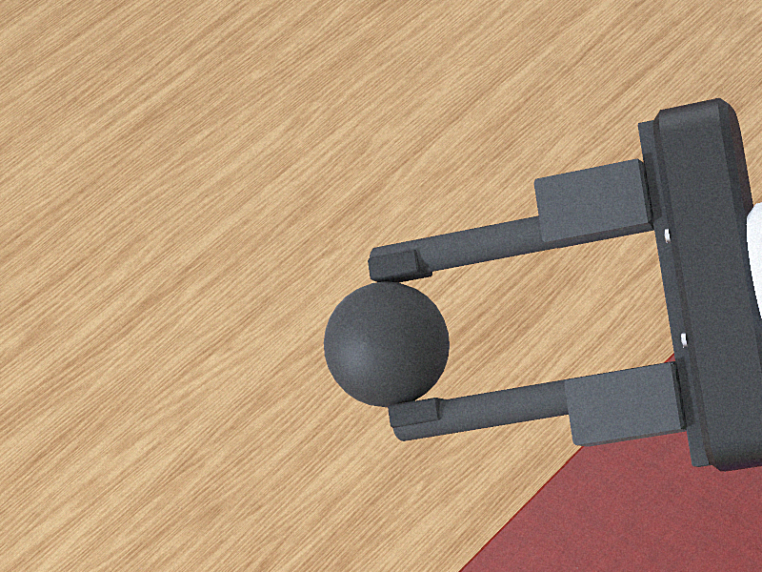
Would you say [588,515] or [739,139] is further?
[588,515]

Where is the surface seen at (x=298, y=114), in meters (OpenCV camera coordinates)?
(-0.091, -0.188, 2.198)

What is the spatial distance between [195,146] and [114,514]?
1.609ft

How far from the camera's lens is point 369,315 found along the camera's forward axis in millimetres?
663

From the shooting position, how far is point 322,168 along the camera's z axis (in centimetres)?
214.0

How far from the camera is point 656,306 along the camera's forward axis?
1.988 m

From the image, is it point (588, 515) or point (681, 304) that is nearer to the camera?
point (681, 304)

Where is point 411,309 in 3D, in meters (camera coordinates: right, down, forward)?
(0.010, 0.008, 0.665)

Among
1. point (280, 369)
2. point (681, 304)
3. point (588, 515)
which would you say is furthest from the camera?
point (280, 369)

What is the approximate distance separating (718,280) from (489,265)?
140.4 centimetres

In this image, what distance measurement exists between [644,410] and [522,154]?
151.3 centimetres

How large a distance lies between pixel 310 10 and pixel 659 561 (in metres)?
1.457

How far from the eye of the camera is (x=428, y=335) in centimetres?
66.5

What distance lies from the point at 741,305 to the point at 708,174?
0.141ft

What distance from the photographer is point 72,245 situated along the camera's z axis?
6.814ft

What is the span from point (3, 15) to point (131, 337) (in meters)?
0.538

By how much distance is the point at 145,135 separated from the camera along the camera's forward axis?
218.5 cm

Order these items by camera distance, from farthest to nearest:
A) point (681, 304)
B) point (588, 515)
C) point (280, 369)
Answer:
point (280, 369)
point (588, 515)
point (681, 304)

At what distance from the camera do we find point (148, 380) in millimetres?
1949

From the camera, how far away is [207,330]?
199.0 cm

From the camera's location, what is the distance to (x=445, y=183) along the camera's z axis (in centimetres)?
211.7

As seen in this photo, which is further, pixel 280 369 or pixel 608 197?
pixel 280 369

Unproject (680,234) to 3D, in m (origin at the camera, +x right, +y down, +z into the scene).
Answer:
(0.095, -0.017, 0.636)
